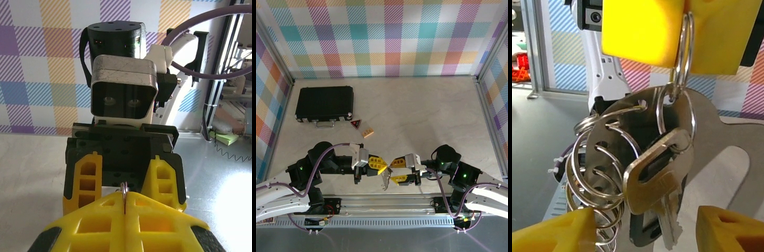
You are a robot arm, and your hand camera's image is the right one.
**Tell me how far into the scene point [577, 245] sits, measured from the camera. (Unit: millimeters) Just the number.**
73

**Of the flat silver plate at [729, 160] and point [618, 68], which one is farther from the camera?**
flat silver plate at [729, 160]

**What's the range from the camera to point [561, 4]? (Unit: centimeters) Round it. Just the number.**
65

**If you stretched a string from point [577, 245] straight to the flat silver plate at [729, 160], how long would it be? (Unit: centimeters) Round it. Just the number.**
53

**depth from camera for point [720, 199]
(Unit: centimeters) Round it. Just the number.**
47

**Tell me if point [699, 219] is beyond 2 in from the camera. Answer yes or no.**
yes

